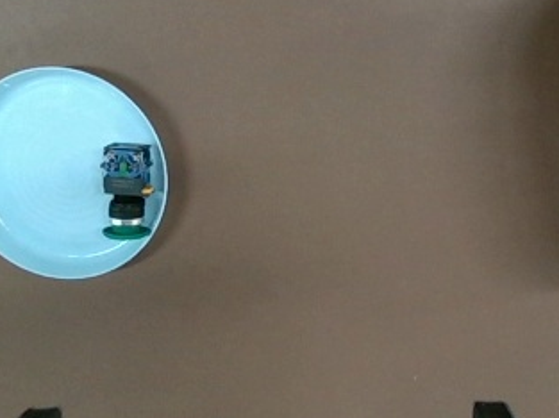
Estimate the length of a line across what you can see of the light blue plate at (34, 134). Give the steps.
Actual size ~ 18.3 cm
Edges: (60, 68), (60, 277)
Size in pixels = 277 - 68 = 209 px
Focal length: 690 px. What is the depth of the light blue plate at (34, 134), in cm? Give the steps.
Depth = focal length * actual size / size in pixels = 690 * 18.3 / 209 = 60.4 cm
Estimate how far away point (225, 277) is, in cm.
61.5
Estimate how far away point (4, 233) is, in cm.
61.3
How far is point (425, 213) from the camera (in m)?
0.592
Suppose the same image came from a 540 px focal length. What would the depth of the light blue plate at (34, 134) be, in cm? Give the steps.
Depth = focal length * actual size / size in pixels = 540 * 18.3 / 209 = 47.3 cm
